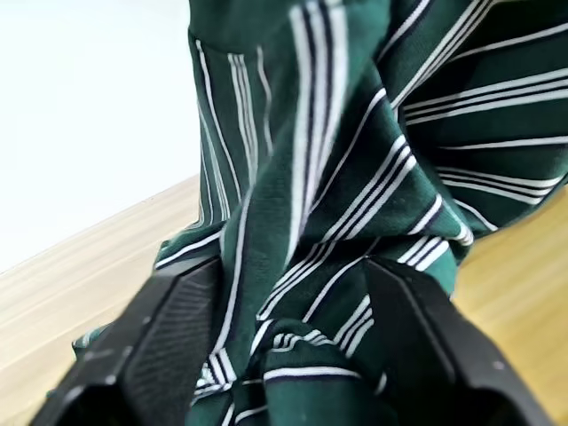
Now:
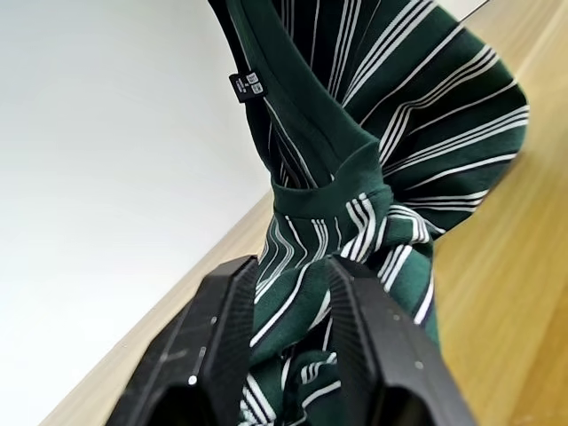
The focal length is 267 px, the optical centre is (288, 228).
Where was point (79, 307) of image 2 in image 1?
[74, 179]
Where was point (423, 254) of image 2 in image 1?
moved
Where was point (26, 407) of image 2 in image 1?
[2, 253]
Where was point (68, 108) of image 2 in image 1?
out of view
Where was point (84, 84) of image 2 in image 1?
out of view
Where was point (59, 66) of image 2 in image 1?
out of view
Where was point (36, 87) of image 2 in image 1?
out of view
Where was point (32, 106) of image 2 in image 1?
out of view
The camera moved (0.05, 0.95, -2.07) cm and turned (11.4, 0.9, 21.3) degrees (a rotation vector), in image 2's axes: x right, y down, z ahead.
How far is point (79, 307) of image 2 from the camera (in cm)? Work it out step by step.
Same point in image 1: (74, 179)
Lens distortion: small
Without the rotation = (74, 179) rotated by (-11.4, -0.9, -21.3) degrees = (71, 315)
Shift in x = 71 - 79 = -8 px, too small to triangulate
Depth by eye ≈ 55.7 cm
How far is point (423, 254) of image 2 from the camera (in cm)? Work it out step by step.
Same point in image 1: it moved, so can't triangulate
Depth by eye ≈ 14.5 cm
